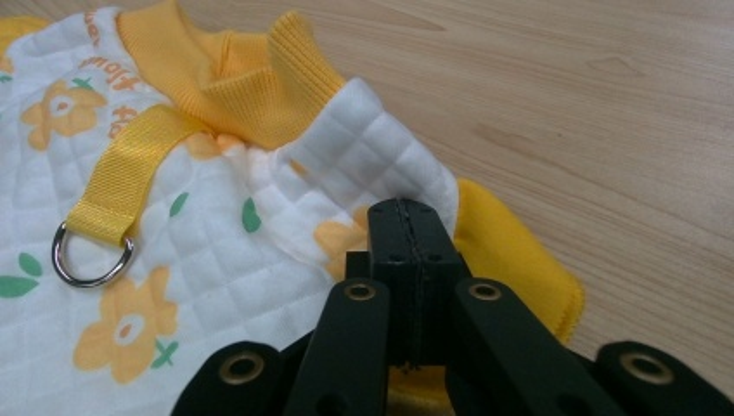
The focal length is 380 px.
Prompt: So how far away from us is pixel (238, 351) in this picture?
Response: around 6.0 cm

Prompt: What distance is there between pixel (137, 177) and pixel (400, 170)?
Response: around 7.7 cm

Prompt: When you look at this photo, can you tell me which of the two, pixel (561, 139) or pixel (421, 146), is positioned farther away from the camera that took it?
Response: pixel (561, 139)

Prompt: If you measured straight from pixel (421, 146) to pixel (617, 191) with a ruler, what would you get?
Response: around 7.4 cm

Prompt: What is the distance between pixel (561, 139) and pixel (243, 179), measured point to point?
Response: around 11.0 cm

Prompt: Tell me the distance between the camera and pixel (400, 170).
Response: around 9.2 cm

Prompt: What's the z-distance of pixel (617, 191) from the camera?
Response: around 12.1 cm

